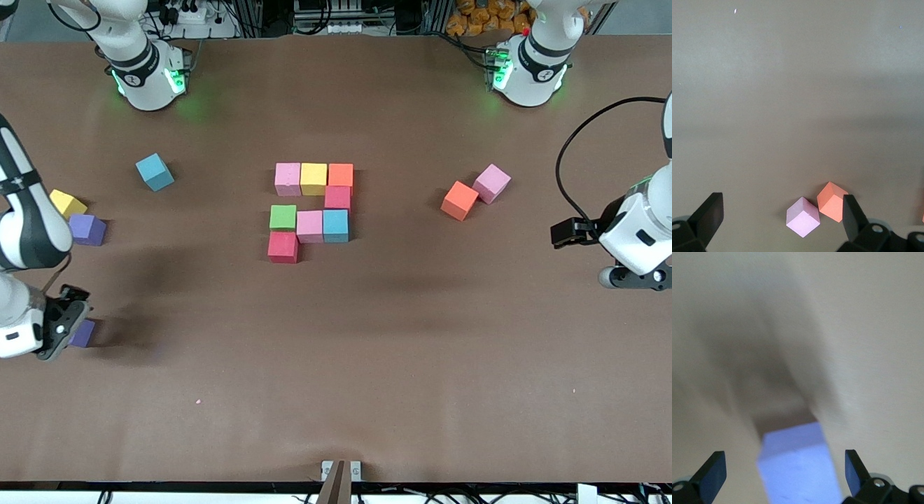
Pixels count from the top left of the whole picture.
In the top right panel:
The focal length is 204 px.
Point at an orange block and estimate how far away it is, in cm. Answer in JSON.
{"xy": [832, 201], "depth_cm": 49.2}
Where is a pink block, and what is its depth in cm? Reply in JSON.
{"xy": [803, 217], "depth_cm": 50.5}
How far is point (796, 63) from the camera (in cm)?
46.1
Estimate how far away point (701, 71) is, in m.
0.465
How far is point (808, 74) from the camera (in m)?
0.467
